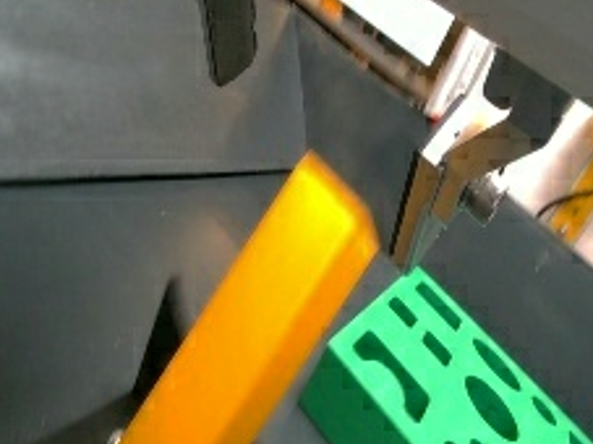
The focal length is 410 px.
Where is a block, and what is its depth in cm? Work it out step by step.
Pixel: (314, 241)
Opposite edges: (182, 347), (273, 407)
Span in the image = sqrt((273 - 182)^2 + (407 - 347)^2) = 109 px
True span ≈ 4.3 cm
Depth = focal length * true span / span in the image = 410 * 4.3 / 109 = 16.2 cm
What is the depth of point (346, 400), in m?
0.29
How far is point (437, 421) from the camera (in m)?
0.30
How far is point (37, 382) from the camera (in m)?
0.23
